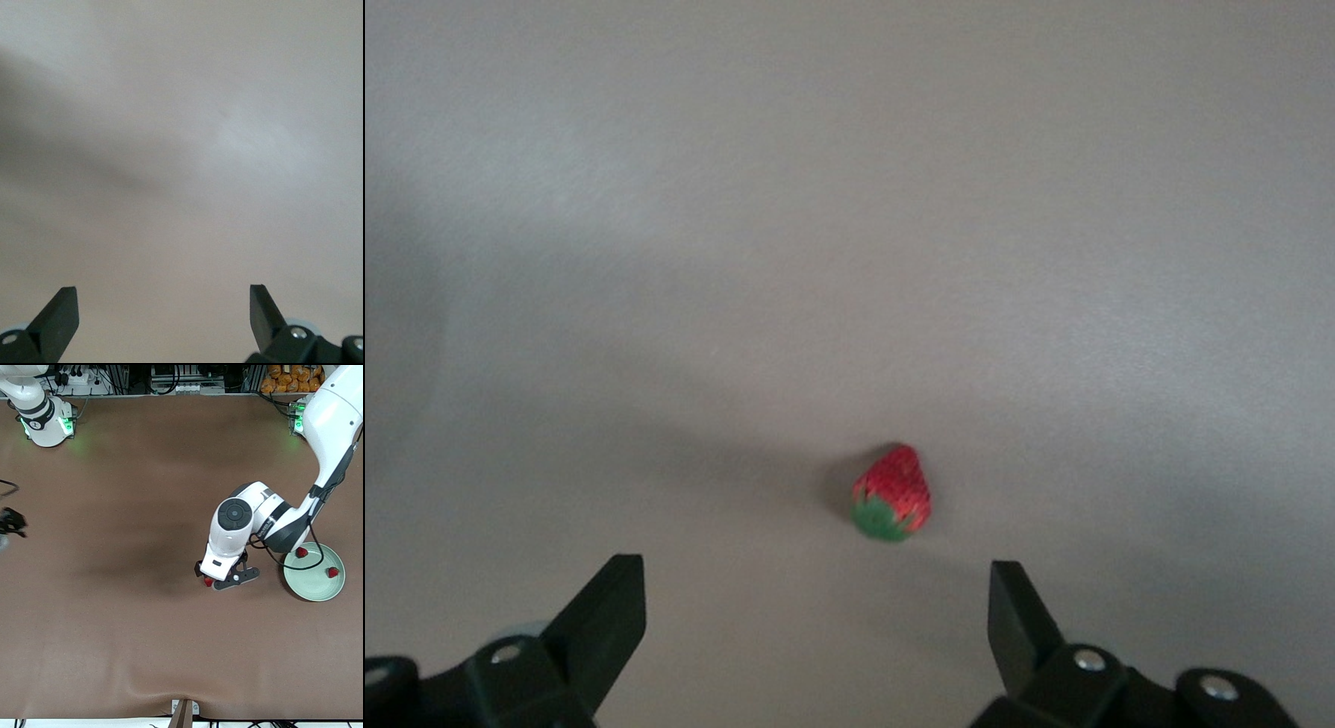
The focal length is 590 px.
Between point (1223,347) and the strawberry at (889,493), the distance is 14.9 centimeters.
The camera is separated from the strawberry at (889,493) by 21.7 centimeters.
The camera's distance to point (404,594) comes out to 24.6 centimeters.
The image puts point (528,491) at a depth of 24.2 centimeters.
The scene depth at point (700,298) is 23.6 centimeters.
